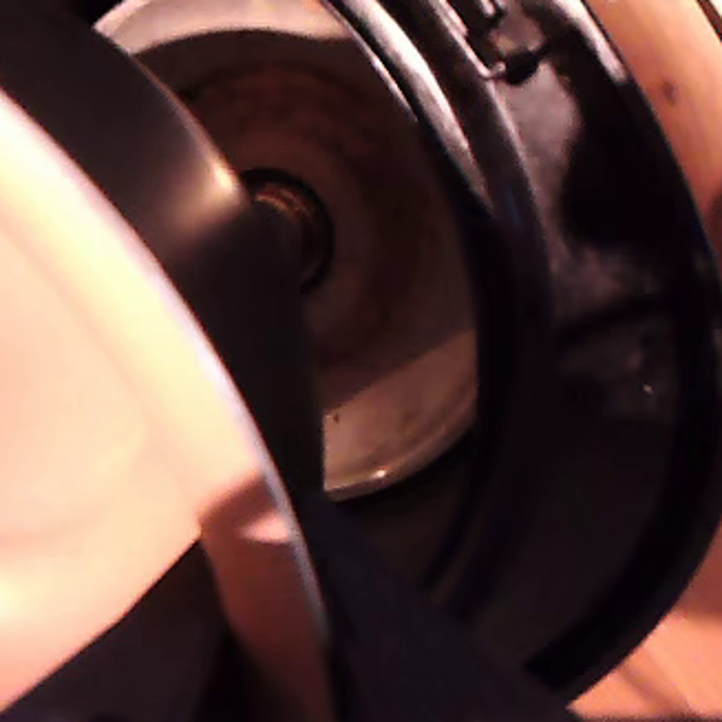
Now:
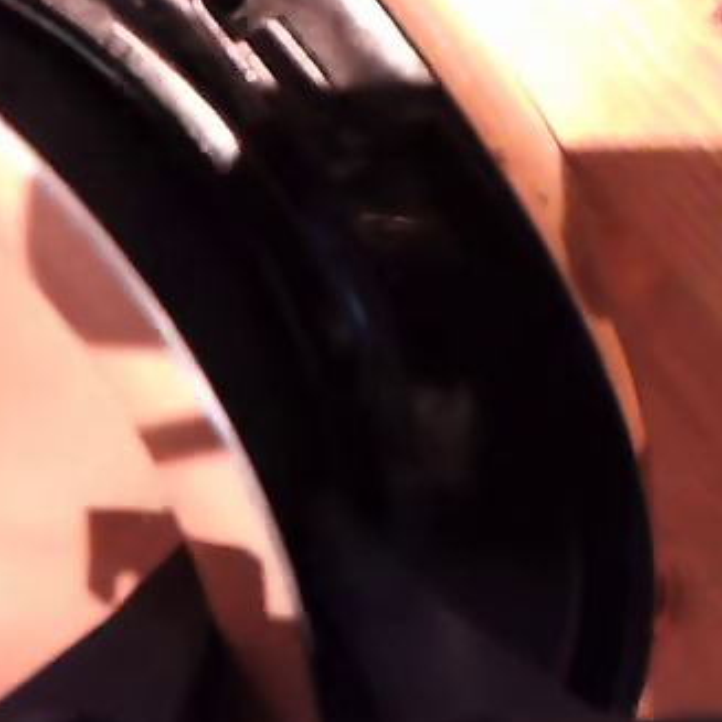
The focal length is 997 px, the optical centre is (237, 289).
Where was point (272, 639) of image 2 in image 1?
moved
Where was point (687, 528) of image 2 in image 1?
out of view
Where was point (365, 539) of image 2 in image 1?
on the gripper
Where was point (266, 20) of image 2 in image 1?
out of view
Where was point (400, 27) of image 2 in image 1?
out of view
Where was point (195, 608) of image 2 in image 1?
on the gripper
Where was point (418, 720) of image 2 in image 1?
on the gripper
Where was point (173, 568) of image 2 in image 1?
on the gripper
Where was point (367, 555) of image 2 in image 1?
on the gripper
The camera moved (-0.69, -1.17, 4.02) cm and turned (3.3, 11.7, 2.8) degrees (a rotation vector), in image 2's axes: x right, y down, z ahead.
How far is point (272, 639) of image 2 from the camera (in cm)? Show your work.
Match in image 1: it moved, so can't triangulate
Estimated depth ≈ 9.3 cm
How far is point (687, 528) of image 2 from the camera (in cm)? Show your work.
Match in image 1: out of view, so can't triangulate
Estimated depth ≈ 30.9 cm
